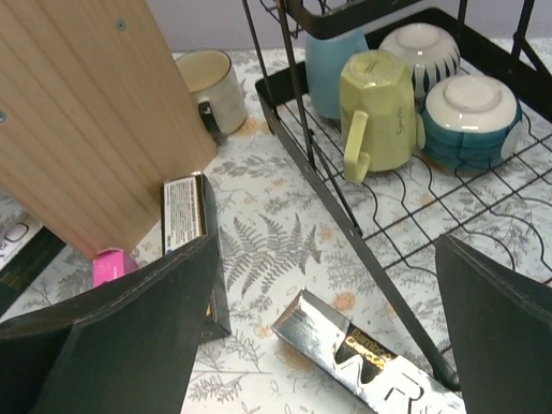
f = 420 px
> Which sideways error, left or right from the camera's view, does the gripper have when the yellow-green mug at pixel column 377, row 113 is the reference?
Left.
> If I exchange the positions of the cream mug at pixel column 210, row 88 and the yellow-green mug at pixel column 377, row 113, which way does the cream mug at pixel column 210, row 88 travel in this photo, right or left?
Right.
